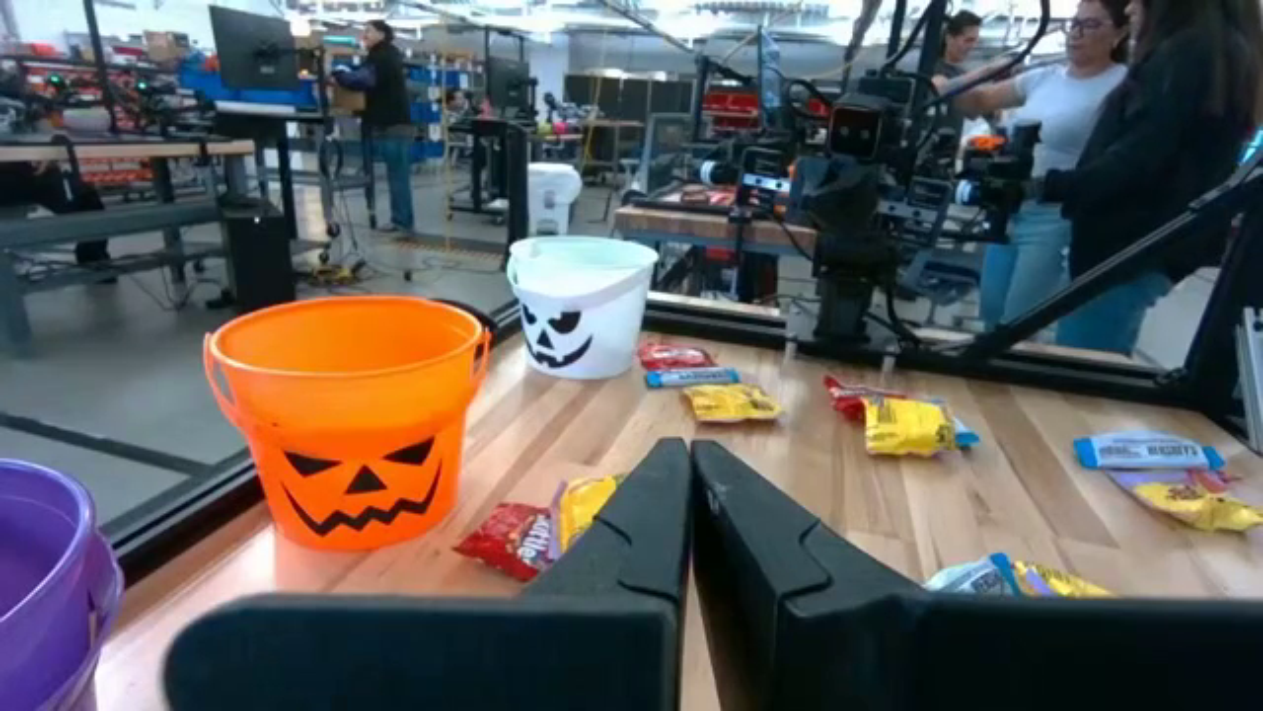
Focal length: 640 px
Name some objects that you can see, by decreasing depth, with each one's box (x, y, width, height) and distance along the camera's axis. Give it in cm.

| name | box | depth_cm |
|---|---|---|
| black computer monitor | [485, 57, 48, 61] | 475.8 |
| black computer monitor | [209, 6, 91, 85] | 367.7 |
| wooden workbench | [0, 136, 255, 26] | 283.7 |
| red candy bag | [637, 344, 79, 27] | 67.5 |
| white halloween bucket | [507, 237, 150, 142] | 58.5 |
| red candy bag | [823, 375, 85, 48] | 58.4 |
| yellow candy bag | [683, 383, 98, 40] | 58.1 |
| yellow candy bag | [864, 397, 91, 59] | 51.9 |
| blue candy bag | [1074, 431, 150, 39] | 51.5 |
| wooden workbench | [97, 338, 1166, 373] | 47.7 |
| yellow candy bag | [1107, 470, 156, 61] | 45.5 |
| red candy bag | [454, 504, 99, 79] | 36.5 |
| orange pumpkin bucket | [203, 296, 286, 253] | 32.3 |
| purple bucket | [0, 460, 122, 251] | 17.8 |

